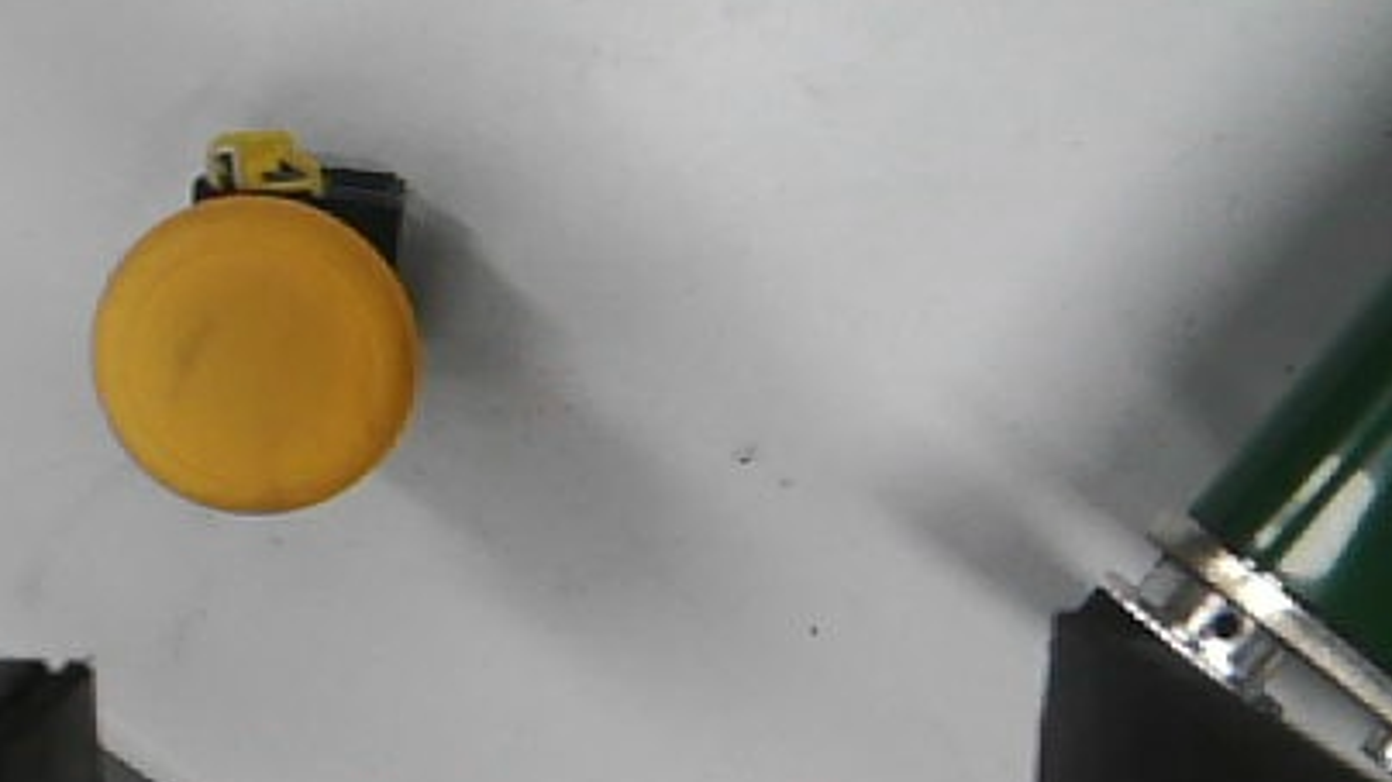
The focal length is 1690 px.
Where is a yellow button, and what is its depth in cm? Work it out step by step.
Location: (256, 342)
Edges: (94, 354), (418, 354)
Size in the image = 418 − 94 = 324 px
Physical size ≈ 3.8 cm
Depth = focal length × physical size ÷ size in the image = 1690 × 3.8 ÷ 324 = 19.8 cm
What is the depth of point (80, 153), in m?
0.27
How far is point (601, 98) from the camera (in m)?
0.27
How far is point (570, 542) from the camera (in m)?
0.28
